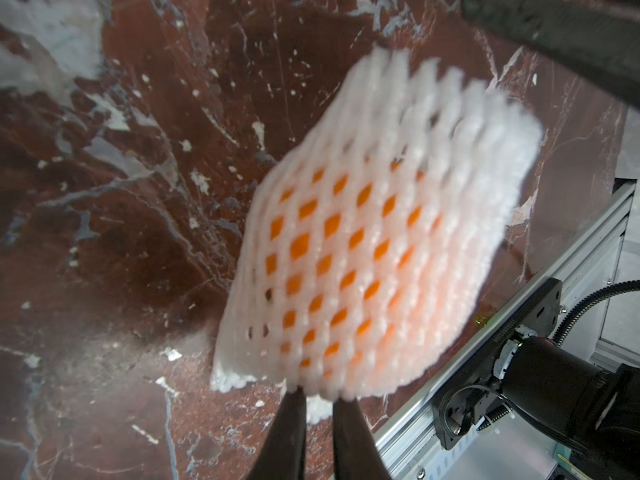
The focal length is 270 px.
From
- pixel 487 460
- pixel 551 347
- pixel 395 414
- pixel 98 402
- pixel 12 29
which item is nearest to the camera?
pixel 12 29

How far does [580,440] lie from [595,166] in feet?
0.836

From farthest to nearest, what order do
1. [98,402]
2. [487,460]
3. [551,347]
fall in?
1. [487,460]
2. [551,347]
3. [98,402]

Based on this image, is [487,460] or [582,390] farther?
[487,460]

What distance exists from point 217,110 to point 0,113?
0.057 meters

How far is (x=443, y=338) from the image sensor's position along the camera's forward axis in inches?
3.35

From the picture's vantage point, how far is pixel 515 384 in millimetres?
246

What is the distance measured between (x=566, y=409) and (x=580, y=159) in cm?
21.7

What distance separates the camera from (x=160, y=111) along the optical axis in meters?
0.090

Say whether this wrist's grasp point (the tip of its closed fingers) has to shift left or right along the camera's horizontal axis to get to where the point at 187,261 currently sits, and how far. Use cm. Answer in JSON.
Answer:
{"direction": "left", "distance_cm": 5.2}

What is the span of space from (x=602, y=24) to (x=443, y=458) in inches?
12.80

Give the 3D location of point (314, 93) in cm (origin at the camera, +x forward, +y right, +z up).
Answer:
(11.5, -0.2, 5.9)

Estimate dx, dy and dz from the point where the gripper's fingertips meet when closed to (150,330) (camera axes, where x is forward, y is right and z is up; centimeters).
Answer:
(0.9, -6.6, 1.7)

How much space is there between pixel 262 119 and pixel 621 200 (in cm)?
50.2

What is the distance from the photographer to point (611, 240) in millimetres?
383

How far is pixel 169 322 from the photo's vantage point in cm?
10.8

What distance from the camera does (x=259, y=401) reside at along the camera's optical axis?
0.140 m

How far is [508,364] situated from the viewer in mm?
254

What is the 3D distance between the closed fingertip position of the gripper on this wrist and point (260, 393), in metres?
0.058

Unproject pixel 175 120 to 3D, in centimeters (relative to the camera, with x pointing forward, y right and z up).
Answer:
(9.2, -5.0, 3.9)

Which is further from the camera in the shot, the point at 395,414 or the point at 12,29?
the point at 395,414

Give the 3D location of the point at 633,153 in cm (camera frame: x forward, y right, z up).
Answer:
(36.7, 42.5, 11.0)

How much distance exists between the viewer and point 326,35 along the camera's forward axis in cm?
11.1

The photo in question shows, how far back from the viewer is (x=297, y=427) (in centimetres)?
7.2

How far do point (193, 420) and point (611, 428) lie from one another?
273 mm

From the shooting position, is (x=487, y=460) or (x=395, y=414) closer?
(x=395, y=414)

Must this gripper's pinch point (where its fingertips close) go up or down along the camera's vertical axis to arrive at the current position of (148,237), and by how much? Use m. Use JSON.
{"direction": "up", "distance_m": 0.051}
